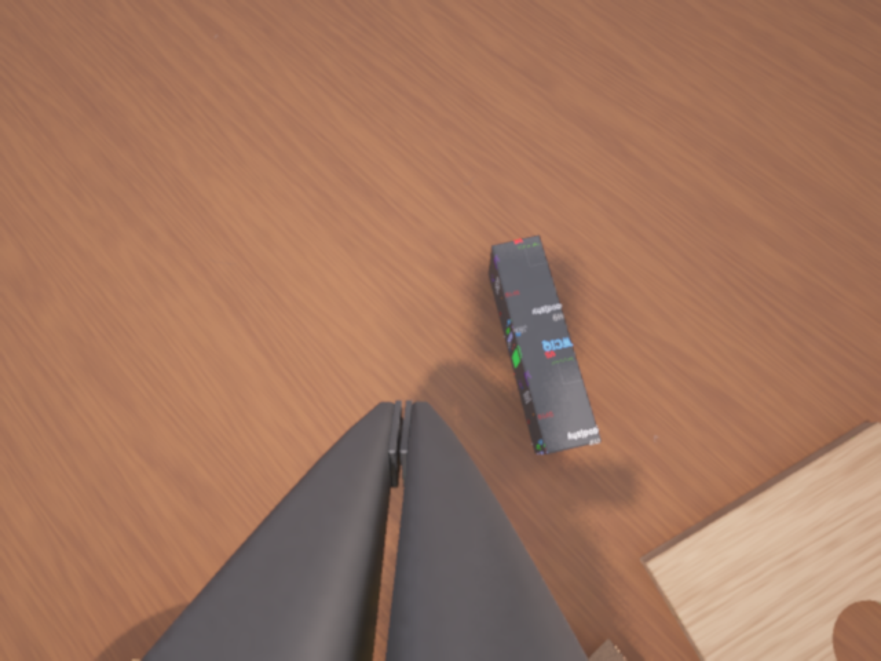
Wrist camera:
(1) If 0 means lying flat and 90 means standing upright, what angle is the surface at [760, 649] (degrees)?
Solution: 0
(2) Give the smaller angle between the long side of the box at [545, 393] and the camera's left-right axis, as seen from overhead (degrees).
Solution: 78
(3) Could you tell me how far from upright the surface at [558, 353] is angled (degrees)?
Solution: 90
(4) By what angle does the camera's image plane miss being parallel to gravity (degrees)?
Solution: 75
